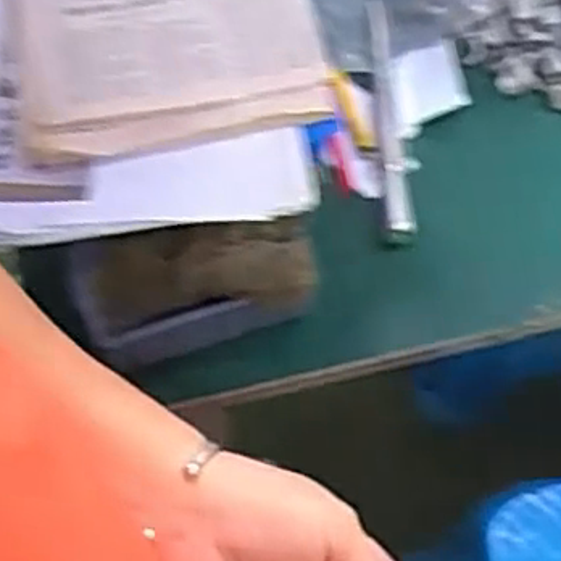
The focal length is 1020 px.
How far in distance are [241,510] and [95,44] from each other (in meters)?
0.455

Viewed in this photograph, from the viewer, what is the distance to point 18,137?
2.299 ft

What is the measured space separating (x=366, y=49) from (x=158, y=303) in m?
0.330

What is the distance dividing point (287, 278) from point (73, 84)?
0.688 feet

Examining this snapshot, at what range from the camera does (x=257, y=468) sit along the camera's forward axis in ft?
1.408

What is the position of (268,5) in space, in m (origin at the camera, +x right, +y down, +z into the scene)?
(-0.009, -0.206, 0.766)

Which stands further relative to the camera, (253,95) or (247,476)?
(253,95)

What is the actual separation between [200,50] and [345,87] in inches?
5.48

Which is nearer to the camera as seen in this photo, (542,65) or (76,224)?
(76,224)

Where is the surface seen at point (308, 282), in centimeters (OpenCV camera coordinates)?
(1.9, 0.2, 67.7)

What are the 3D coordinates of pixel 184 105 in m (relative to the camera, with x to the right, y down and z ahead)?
(-0.066, -0.122, 0.718)

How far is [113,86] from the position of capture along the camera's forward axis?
0.732 m

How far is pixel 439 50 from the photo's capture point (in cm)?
86.4

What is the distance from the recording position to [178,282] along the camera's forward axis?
0.687 metres

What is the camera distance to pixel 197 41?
753 millimetres

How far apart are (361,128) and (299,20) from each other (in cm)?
10.9

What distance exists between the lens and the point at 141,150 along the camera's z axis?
0.701 m

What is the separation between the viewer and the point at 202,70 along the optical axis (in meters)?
0.742

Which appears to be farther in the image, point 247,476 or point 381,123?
point 381,123

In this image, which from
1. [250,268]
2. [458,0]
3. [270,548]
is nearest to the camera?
[270,548]

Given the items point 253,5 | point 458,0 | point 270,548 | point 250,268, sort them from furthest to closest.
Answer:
1. point 458,0
2. point 253,5
3. point 250,268
4. point 270,548

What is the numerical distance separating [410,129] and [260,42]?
15.6cm

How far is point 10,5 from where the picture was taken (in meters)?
0.778
